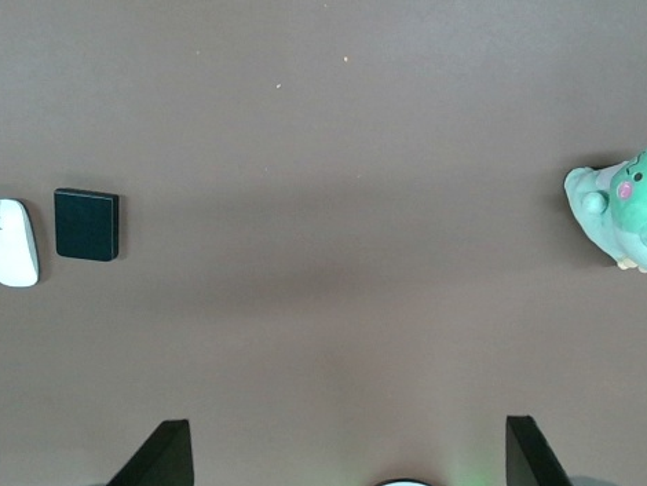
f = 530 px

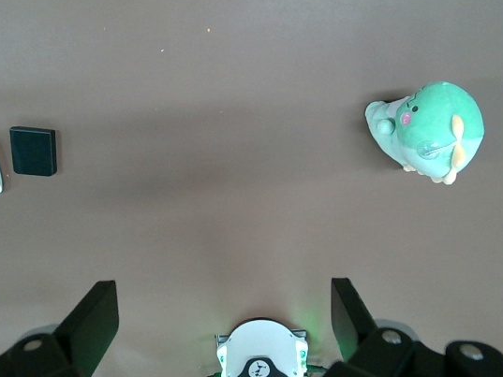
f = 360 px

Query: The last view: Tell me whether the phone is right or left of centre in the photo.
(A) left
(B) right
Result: (A) left
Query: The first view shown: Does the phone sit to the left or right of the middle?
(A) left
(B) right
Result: (A) left
